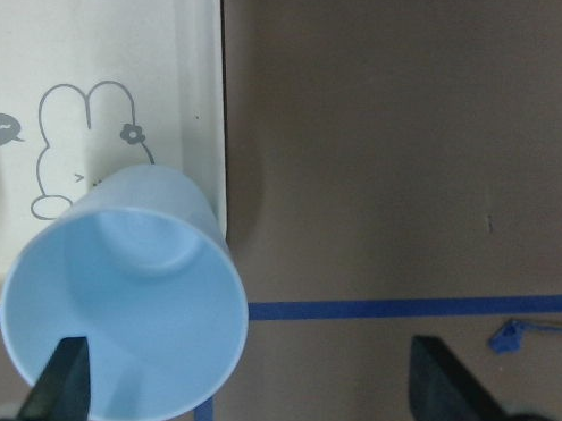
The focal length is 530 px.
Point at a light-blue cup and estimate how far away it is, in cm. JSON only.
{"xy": [132, 272], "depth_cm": 24.4}
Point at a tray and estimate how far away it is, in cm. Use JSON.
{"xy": [35, 25], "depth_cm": 22.0}
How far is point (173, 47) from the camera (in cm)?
22.4
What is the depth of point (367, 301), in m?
0.261
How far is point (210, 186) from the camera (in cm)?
23.9
